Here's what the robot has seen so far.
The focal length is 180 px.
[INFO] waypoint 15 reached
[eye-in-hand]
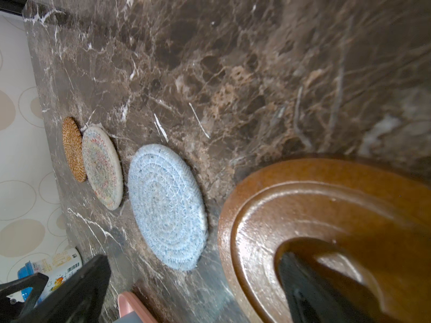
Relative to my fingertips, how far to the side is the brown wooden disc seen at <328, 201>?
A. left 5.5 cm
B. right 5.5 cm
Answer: B
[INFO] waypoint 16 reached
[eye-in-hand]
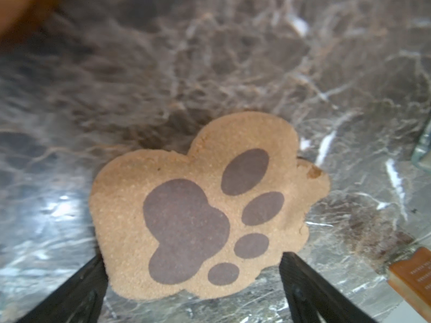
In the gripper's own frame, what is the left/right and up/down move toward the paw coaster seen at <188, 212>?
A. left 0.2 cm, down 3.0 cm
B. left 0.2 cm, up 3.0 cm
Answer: B
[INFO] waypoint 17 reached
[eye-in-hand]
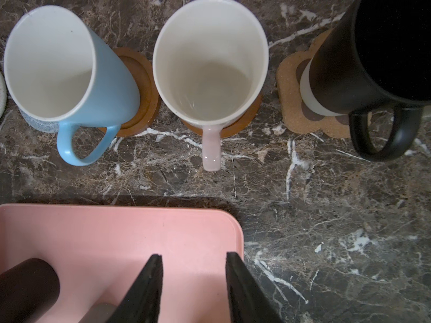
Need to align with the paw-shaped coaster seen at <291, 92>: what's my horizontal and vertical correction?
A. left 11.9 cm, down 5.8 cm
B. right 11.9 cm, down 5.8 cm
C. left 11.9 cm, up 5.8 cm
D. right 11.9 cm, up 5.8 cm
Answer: D
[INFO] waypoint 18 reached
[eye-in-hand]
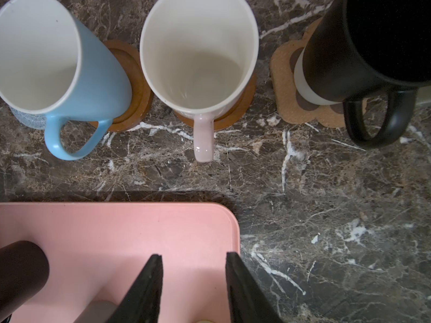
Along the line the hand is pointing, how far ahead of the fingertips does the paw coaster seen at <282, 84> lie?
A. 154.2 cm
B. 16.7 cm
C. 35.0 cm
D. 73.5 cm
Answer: B
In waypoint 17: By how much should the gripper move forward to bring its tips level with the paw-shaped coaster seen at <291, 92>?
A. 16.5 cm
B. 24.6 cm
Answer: A
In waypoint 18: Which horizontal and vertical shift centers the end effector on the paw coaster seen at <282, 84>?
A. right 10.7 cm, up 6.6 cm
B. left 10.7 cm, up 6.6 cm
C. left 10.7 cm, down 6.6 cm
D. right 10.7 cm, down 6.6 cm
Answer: A
